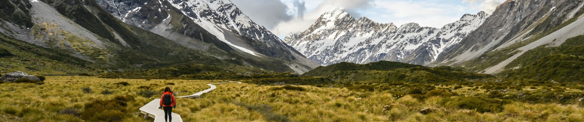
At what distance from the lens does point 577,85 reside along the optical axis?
3012 centimetres

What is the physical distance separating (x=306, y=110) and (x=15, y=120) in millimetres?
14255

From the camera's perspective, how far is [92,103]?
16441 millimetres

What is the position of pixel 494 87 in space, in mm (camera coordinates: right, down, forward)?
(22873, 3044, 30640)

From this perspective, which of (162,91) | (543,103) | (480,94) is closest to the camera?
(543,103)

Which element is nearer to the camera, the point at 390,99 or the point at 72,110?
the point at 72,110

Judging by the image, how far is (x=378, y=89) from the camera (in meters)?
34.5

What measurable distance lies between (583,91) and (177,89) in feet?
125

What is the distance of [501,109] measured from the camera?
14.2 m

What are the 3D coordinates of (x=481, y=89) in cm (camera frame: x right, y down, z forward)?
(2131, 318, 3051)

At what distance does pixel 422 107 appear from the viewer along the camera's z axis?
16691 mm

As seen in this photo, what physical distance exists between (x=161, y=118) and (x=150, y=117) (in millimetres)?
1493

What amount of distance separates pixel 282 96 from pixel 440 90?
44.9 feet

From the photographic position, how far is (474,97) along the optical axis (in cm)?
1755

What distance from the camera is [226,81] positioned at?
7279 cm

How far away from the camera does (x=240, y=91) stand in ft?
102

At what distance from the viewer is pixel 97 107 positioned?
1509 cm

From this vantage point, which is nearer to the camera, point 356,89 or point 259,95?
point 259,95

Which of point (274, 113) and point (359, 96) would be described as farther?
point (359, 96)

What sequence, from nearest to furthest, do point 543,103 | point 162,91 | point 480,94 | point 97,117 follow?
point 97,117 < point 543,103 < point 480,94 < point 162,91

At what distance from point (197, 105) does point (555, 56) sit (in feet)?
324

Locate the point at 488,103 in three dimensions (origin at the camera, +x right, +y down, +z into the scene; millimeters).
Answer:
(10893, 2364, 15014)

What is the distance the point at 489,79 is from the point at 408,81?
2278 centimetres
